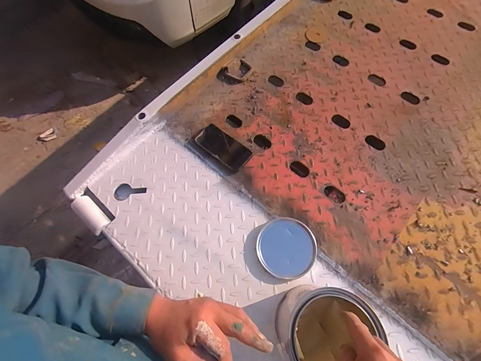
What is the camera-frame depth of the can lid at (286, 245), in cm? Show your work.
Opposite edges: (286, 217), (286, 280)
Real size across the line of sight ≈ 14.7 cm
Size in the image = 280 − 217 = 63 px
Focal length ≈ 230 px
Distance from the camera = focal length × real size / size in the image = 230 × 14.7 / 63 = 53.7 cm
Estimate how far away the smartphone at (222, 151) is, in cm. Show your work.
Opposite edges: (200, 130), (245, 164)
Real size across the line of sight ≈ 15.7 cm
Size in the image = √((245 − 200)² + (164 − 130)²) = 56 px
Distance from the camera = focal length × real size / size in the image = 230 × 15.7 / 56 = 64.5 cm
